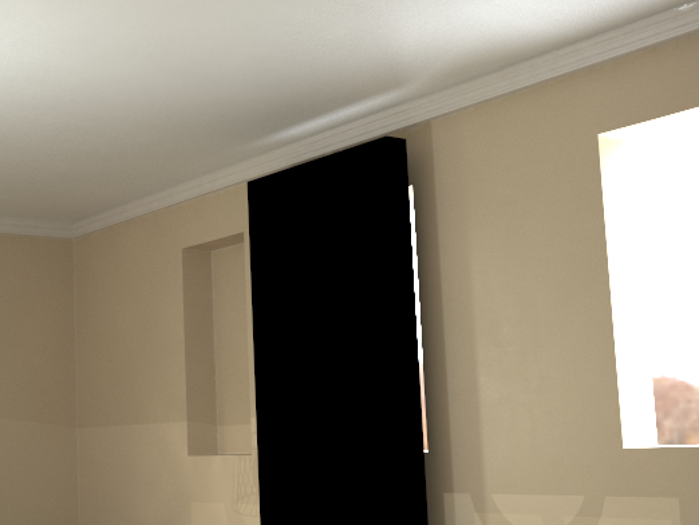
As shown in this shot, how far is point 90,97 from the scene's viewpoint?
18.5 feet

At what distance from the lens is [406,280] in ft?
18.9

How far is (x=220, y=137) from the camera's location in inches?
257

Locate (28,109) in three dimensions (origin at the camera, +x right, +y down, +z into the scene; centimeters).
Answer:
(-158, -76, 578)

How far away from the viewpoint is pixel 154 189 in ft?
25.6

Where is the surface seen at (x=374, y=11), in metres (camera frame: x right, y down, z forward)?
(0.10, -0.99, 4.70)

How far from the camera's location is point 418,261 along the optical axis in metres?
5.97

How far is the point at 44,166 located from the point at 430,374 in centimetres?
273

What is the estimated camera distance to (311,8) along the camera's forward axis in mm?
4635

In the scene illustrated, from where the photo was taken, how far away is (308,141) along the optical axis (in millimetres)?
6633

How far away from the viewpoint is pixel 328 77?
5.54 metres

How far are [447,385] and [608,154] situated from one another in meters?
1.36

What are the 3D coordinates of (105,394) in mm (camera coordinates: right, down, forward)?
(-1737, 937, 8340)

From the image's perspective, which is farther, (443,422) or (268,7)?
(443,422)

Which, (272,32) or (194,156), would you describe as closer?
(272,32)

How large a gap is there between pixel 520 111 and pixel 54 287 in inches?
174

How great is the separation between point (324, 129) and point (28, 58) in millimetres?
1922

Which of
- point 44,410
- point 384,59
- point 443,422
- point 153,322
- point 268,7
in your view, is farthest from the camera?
point 44,410

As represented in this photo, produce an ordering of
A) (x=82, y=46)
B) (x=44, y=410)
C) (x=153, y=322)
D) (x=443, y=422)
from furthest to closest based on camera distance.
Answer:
(x=44, y=410) → (x=153, y=322) → (x=443, y=422) → (x=82, y=46)

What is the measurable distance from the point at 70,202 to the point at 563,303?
407 cm

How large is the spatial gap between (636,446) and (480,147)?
5.19 ft

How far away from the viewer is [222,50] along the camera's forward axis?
16.6 feet

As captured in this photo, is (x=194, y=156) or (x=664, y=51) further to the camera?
(x=194, y=156)
